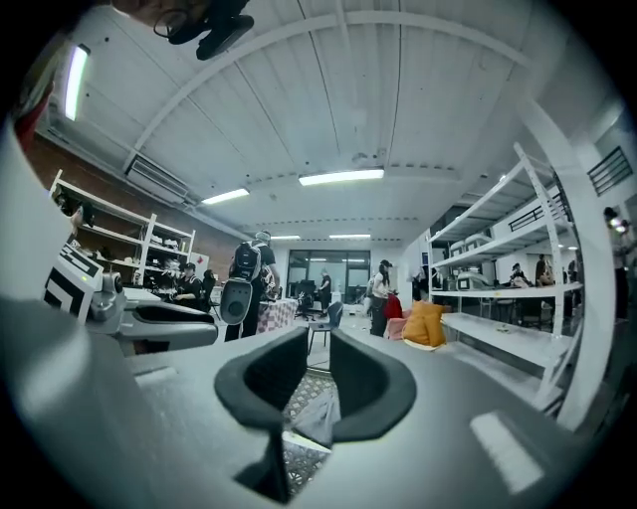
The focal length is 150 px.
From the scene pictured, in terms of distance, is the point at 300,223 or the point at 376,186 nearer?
the point at 376,186

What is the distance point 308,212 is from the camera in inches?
151.74

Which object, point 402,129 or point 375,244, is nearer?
point 402,129

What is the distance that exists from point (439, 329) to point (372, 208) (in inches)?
114.38

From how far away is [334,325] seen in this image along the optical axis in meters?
2.260

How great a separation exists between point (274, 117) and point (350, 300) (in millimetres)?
5230

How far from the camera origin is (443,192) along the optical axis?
7.734 ft

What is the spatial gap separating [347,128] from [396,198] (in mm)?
1927

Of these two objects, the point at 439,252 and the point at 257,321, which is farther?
the point at 439,252

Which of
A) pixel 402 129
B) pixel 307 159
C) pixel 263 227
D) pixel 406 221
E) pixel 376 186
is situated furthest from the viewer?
pixel 263 227

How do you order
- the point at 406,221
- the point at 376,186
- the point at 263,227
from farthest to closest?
the point at 263,227 → the point at 406,221 → the point at 376,186

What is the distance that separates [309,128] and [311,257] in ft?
14.232

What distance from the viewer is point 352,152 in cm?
193.8

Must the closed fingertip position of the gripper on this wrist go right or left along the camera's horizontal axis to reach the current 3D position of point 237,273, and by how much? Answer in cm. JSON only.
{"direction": "left", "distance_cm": 86.6}

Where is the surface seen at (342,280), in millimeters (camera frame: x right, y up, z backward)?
(797, -963, -5192)

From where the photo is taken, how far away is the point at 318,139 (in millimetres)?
1763

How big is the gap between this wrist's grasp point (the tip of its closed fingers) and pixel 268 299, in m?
1.957

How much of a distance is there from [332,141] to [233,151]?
5.098ft

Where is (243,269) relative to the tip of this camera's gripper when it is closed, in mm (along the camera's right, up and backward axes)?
(-798, -118, -1356)

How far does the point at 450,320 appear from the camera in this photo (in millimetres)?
1570

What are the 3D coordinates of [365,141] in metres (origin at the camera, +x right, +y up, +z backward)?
(0.619, 1.527, -1.715)

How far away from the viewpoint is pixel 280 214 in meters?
4.011

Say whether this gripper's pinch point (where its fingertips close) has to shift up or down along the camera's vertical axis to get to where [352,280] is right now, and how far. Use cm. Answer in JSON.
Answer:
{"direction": "down", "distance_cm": 92.5}

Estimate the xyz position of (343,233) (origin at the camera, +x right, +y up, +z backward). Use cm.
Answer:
(77.4, 67.3, -484.1)

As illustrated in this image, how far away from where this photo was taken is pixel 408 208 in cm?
323.6

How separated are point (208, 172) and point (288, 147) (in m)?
1.715

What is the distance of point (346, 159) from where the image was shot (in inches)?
82.08
